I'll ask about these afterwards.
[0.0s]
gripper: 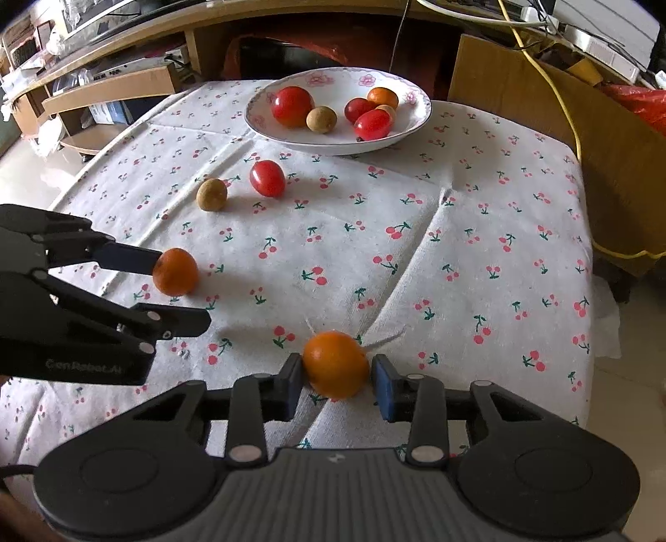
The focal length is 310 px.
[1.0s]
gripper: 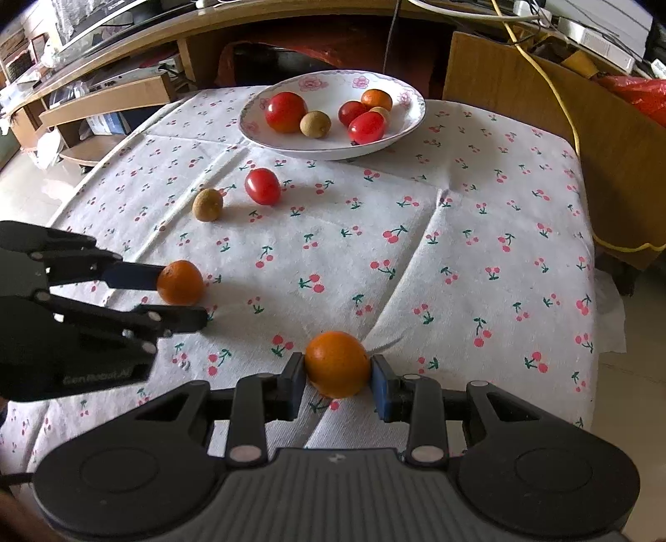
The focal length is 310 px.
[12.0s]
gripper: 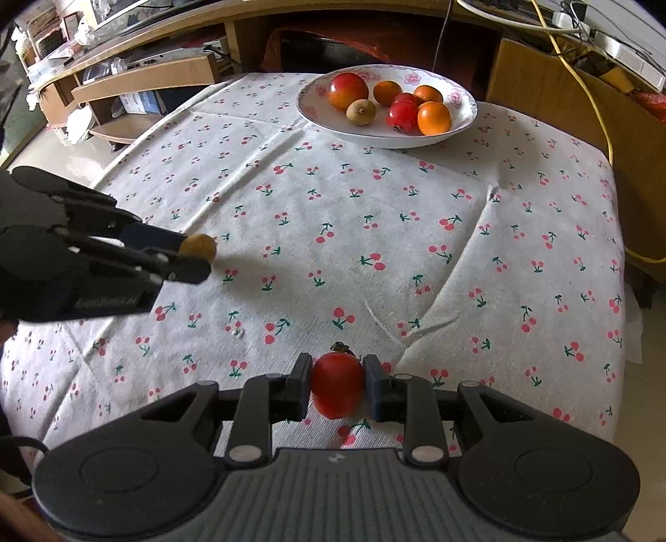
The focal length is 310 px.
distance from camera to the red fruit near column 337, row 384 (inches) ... 5.0
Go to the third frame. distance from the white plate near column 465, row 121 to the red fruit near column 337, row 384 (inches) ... 9.8
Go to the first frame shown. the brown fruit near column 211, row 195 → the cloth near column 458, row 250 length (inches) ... 7.4
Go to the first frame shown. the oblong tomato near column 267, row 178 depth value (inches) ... 8.6
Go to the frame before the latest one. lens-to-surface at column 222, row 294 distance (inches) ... 7.8
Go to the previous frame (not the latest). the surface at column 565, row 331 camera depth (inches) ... 6.3
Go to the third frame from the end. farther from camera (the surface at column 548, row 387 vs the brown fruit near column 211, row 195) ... brown fruit near column 211, row 195
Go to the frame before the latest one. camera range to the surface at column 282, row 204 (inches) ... 9.2
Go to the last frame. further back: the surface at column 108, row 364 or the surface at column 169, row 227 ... surface at column 169, row 227
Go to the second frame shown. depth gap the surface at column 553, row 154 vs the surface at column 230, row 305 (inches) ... 2.0
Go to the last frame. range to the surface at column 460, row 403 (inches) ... 3.2
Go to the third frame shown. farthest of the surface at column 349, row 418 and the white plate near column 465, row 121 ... white plate near column 465, row 121
